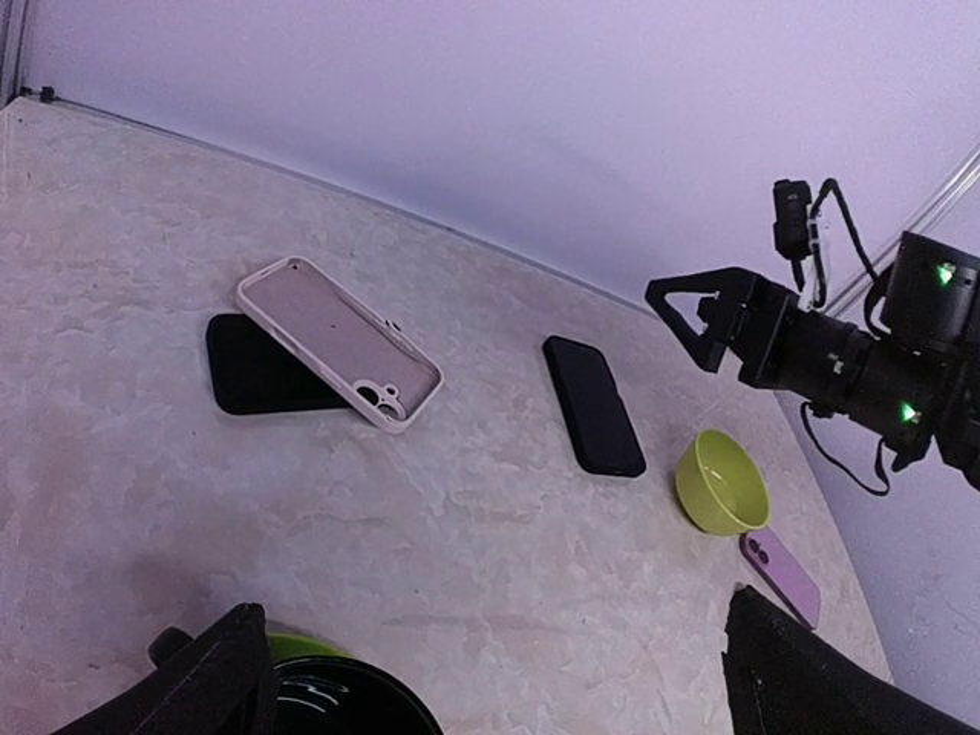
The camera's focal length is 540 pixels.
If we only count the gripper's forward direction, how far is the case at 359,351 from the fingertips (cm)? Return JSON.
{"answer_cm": 27.7}
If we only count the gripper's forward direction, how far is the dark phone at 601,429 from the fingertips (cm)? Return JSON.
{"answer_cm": 34.1}
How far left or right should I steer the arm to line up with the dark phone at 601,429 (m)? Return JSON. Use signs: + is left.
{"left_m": -0.098}
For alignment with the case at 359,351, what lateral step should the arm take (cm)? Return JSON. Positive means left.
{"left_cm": 9.3}
